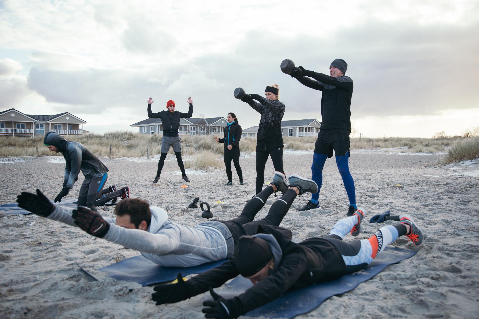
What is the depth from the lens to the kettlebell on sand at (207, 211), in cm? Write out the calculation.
Opposite edges: (204, 201), (207, 218)
Real span across the view ≈ 24.6 cm
Span in pixels = √((207 − 204)² + (218 − 201)²) = 17 px
Focal length ≈ 310 px
Distance = focal length × real span ÷ span in pixels = 310 × 24.6 ÷ 17 = 448.6 cm
